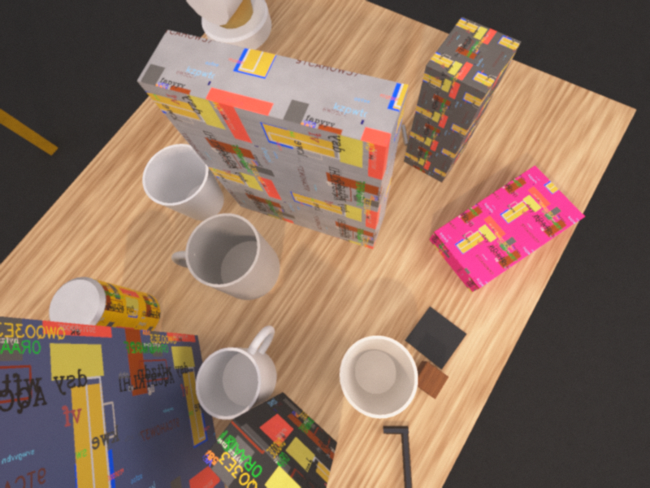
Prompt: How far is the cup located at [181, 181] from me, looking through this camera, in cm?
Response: 52.8

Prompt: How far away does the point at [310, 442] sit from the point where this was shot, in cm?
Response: 36.0

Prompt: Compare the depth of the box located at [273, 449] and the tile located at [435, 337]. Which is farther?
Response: tile

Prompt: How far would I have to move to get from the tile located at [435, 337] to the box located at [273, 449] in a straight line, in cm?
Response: 25.8

